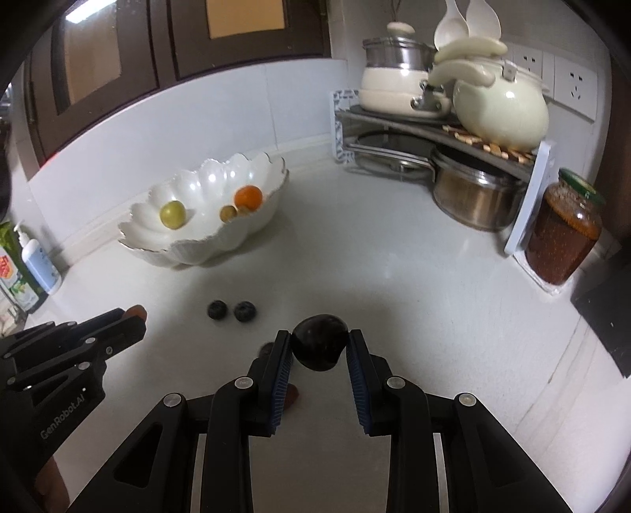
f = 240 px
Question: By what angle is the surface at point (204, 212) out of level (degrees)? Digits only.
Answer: 2

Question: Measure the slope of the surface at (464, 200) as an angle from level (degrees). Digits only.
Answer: 85

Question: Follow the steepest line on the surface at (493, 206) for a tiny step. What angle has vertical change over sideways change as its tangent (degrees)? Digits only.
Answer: 85

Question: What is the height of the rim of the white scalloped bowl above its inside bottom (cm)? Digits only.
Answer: 6

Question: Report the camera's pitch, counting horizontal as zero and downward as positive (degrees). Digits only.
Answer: 42

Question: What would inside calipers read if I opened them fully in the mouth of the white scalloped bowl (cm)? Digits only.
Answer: 27

